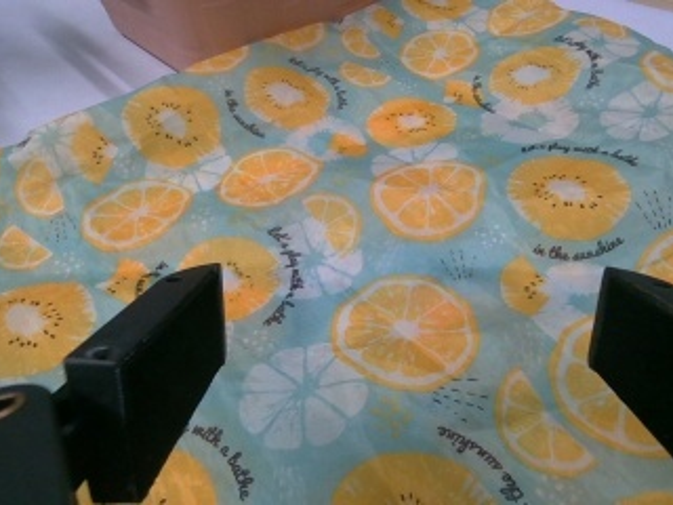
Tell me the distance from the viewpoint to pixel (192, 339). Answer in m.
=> Maybe 0.084 m.
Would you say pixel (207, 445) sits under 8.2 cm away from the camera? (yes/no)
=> No.
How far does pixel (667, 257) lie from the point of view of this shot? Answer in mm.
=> Roughly 173 mm from the viewpoint.
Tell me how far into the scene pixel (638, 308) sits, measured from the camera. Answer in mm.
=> The depth is 82 mm.
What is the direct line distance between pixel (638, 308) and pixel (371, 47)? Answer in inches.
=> I get 9.9 in.
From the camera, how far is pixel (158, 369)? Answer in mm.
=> Approximately 73 mm.
